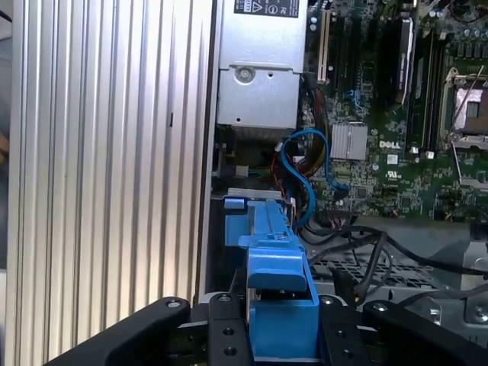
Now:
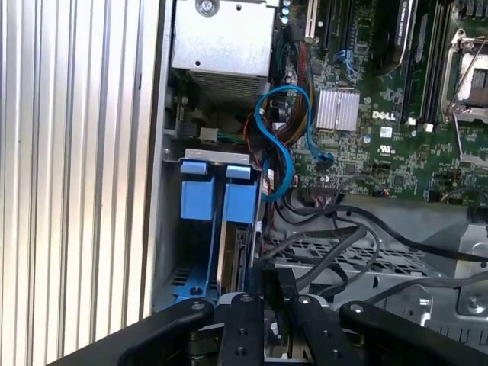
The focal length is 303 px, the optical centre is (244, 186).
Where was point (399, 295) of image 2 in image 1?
[411, 306]
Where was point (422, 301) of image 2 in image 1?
[432, 311]
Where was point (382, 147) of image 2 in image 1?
[389, 173]
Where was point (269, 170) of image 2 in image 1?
[291, 198]
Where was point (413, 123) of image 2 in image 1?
[416, 151]
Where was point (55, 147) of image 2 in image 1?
[97, 180]
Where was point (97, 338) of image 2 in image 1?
hidden
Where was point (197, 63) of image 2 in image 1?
[238, 120]
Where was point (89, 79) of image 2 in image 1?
[127, 120]
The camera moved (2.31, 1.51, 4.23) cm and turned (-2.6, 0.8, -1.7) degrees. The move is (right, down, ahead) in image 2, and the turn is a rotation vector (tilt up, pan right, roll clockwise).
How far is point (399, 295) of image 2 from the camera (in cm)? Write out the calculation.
Match in image 1: (411, 306)
Lens distortion: small
Corrected for the turn = (411, 306) rotated by (2.6, -0.8, 1.7) degrees = (399, 294)
Parallax in y = 294 - 295 = -1 px, too small to triangulate
Depth: about 25.1 cm
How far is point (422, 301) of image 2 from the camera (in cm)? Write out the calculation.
Match in image 1: (432, 311)
Lens distortion: small
Corrected for the turn = (432, 311) rotated by (2.6, -0.8, 1.7) degrees = (419, 300)
Parallax in x = 419 - 422 = -3 px, too small to triangulate
Depth: about 21.4 cm
